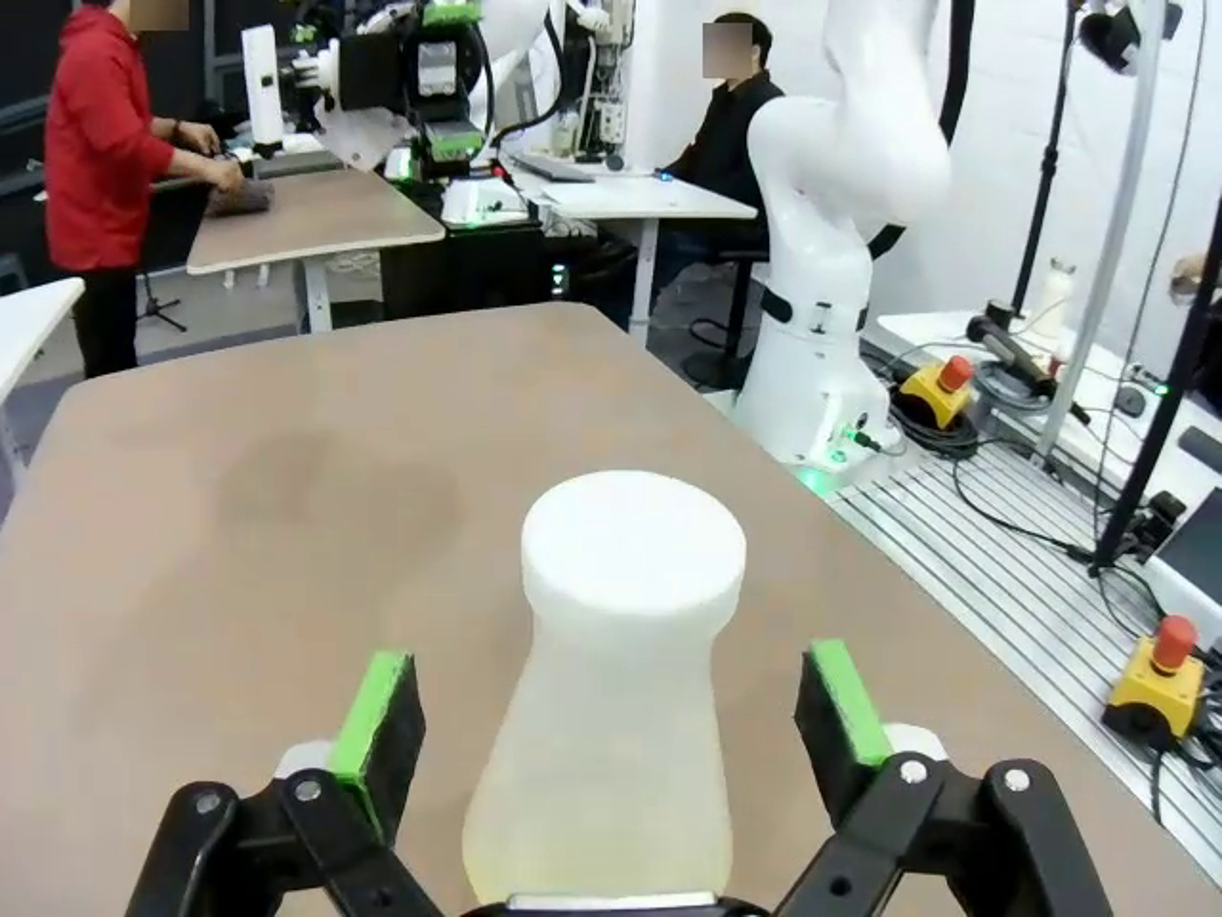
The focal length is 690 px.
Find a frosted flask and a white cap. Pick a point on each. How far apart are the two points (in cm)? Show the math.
Frosted flask: pixel (600, 793), depth: about 15.8 cm
White cap: pixel (617, 543), depth: about 15.3 cm
Offset across the image: about 6.4 cm
Depth offset = 15.8 - 15.3 = 0.5 cm
Total distance = sqrt(offset across the image^2 + depth offset^2) = sqrt(6.4^2 + 0.5^2) = 6.4 cm
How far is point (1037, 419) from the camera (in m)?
0.833
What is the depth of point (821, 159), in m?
0.590
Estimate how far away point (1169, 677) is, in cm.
42.0
